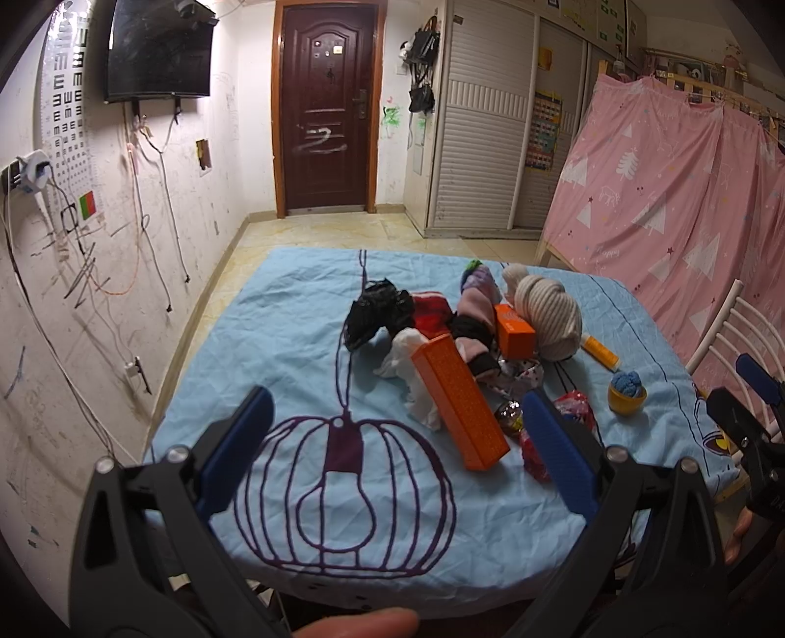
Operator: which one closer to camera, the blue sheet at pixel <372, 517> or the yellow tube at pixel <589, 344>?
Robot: blue sheet
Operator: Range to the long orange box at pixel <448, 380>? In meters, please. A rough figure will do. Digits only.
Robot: 0.18
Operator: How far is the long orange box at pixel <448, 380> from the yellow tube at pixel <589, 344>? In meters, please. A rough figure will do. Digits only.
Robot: 0.21
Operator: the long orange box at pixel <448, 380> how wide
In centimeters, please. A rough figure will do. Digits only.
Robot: 3
